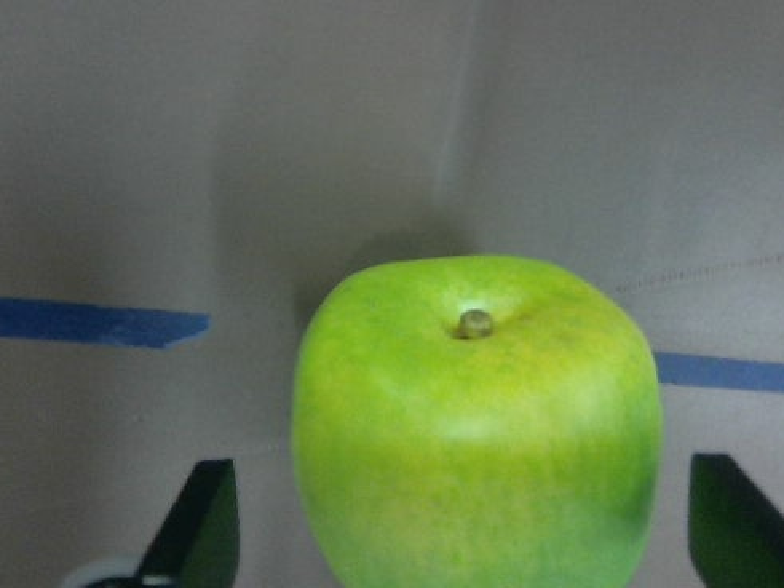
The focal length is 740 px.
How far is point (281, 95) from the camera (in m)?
0.174
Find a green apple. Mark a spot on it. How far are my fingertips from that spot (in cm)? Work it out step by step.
Where the fingertips would meet: pixel (457, 473), depth ≈ 16.0 cm
Green apple: pixel (479, 408), depth ≈ 14.0 cm
Forward = object depth − fingertip depth = 14.0 − 16.0 = -2.0 cm
Right of the fingertips ≈ 0.3 cm
Down from the fingertips ≈ -2.0 cm
Distance = √(forward² + right² + down²) = √((-2.0)² + 0.3² + (-2.0)²) = 2.8 cm
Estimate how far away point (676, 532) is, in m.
0.239
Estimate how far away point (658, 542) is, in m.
0.238
